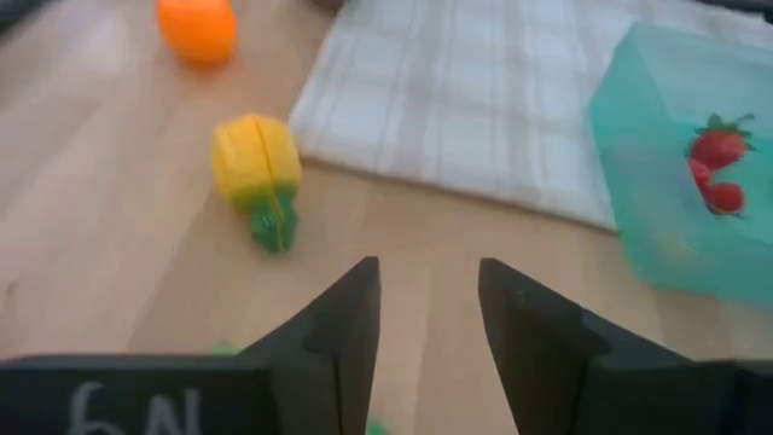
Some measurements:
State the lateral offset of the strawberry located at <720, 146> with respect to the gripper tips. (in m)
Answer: Roughly 0.241m to the right for the strawberry located at <720, 146>.
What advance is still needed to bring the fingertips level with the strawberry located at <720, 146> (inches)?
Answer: It's 7.6in.
